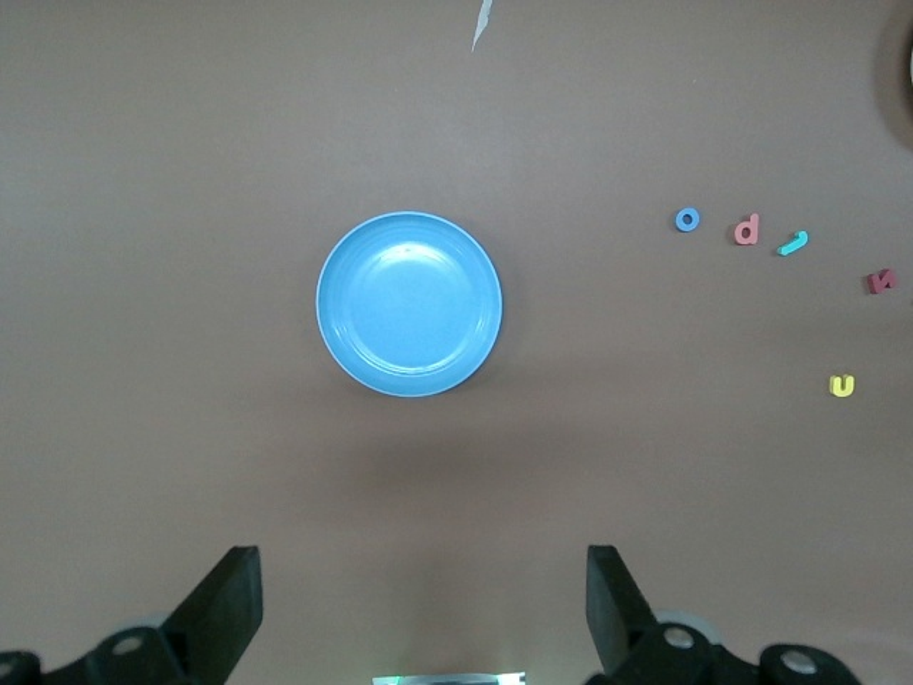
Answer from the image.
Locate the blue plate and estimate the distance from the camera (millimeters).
column 410, row 303, 601 millimetres
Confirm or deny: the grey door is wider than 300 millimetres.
can't see any grey door
